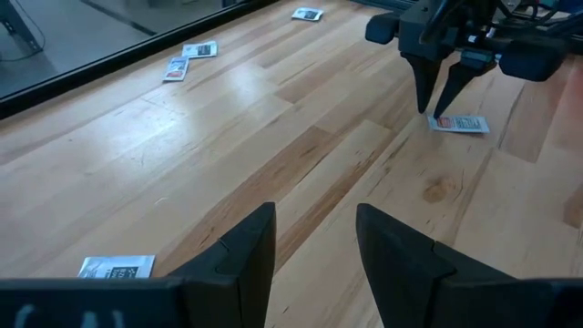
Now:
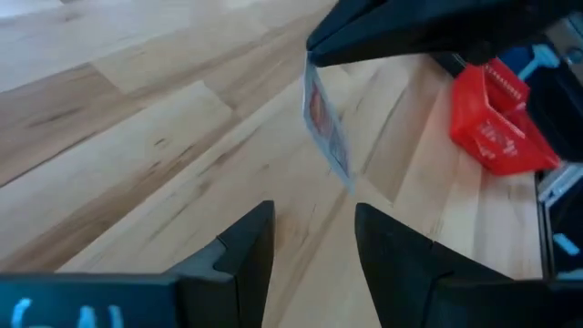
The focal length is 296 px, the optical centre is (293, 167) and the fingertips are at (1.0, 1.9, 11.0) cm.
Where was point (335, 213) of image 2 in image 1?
[482, 173]
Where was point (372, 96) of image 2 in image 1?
[490, 98]
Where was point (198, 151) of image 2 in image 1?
[378, 153]
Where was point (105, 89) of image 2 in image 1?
[323, 135]
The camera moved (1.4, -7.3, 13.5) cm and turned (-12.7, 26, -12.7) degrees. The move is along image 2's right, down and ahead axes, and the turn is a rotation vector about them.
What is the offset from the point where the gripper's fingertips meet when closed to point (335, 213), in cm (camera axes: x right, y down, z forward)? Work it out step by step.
In image 1: (482, 173)
Lens distortion: small
Corrected for the turn = (482, 173) rotated by (12.7, -26, 12.7) degrees = (330, 132)
Disparity in y = 132 - 213 = -81 px
Pixels from centre = 132 - 167 = -35 px
Depth = (focal length * move down - pixels from centre * move ahead) / disparity = (296 * (-7.3) - (-35) * 13.5) / (-81) = (-2160.8 - (-472.5)) / (-81) = -1688.3 / (-81) = 20.8 cm
Right of the camera = (x - centre x) * depth / focal length = (335 - 293) * 20.8 / 296 = 3.0 cm
Down from the camera = (y - centre y) * depth / focal length = (213 - 167) * 20.8 / 296 = 3.2 cm
Offset = (right, down, depth) - fingertips = (3.0, 3.2, 20.8) - (1.0, 1.9, 11.0) = (2.0, 1.3, 9.8) cm
Would closing now pinch that exact spot? no
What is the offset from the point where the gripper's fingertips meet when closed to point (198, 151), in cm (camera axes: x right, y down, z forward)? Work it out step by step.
In image 1: (378, 153)
Lens distortion: small
Corrected for the turn = (378, 153) rotated by (12.7, -26, 12.7) degrees = (250, 90)
Disparity in y = 90 - 151 = -61 px
Pixels from centre = 90 - 167 = -77 px
Depth = (focal length * move down - pixels from centre * move ahead) / disparity = (296 * (-7.3) - (-77) * 13.5) / (-61) = (-2160.8 - (-1039.5)) / (-61) = -1121.3 / (-61) = 18.4 cm
Right of the camera = (x - centre x) * depth / focal length = (198 - 293) * 18.4 / 296 = -5.9 cm
Down from the camera = (y - centre y) * depth / focal length = (151 - 167) * 18.4 / 296 = -1.0 cm
Offset = (right, down, depth) - fingertips = (-5.9, -1.0, 18.4) - (1.0, 1.9, 11.0) = (-6.9, -2.9, 7.4) cm
Would closing now pinch that exact spot? no
